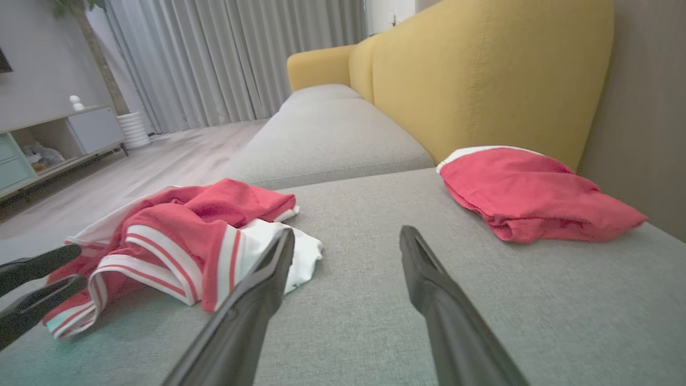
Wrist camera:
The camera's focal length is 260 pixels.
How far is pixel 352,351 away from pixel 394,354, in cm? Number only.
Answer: 2.9
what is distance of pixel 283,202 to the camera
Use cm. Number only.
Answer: 31.7
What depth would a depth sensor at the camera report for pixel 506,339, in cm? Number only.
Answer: 17.7
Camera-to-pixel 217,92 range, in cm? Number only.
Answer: 328.4
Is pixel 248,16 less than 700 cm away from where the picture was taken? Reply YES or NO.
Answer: YES
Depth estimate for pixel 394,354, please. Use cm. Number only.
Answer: 17.6
